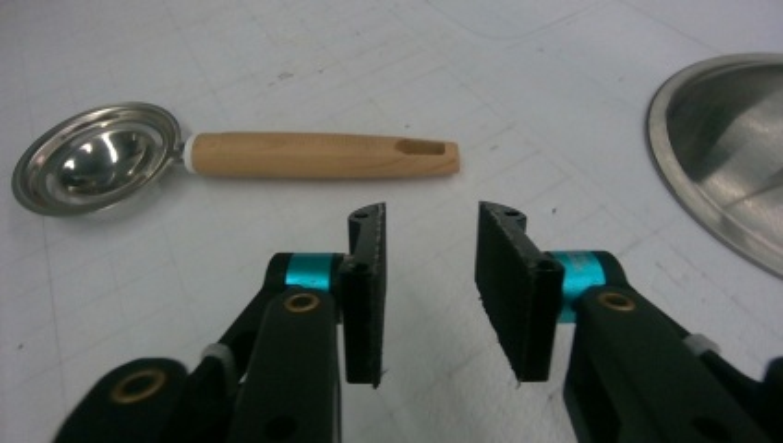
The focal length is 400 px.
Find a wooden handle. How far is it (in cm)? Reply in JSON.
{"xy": [229, 154], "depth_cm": 17.5}
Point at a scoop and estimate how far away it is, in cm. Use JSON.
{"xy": [109, 150], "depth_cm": 19.8}
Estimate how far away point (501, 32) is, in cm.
24.3
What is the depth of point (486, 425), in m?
0.127
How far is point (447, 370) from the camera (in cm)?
13.7
